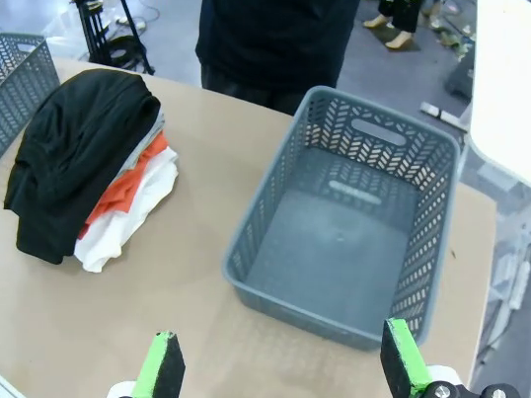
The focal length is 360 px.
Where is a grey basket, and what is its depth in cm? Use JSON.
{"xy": [336, 251], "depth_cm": 50.4}
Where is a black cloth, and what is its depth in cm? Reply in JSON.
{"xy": [82, 134], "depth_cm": 36.5}
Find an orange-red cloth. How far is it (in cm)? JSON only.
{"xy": [116, 199], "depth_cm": 42.5}
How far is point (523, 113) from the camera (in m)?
0.709
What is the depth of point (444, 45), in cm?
216.5
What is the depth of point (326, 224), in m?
0.519
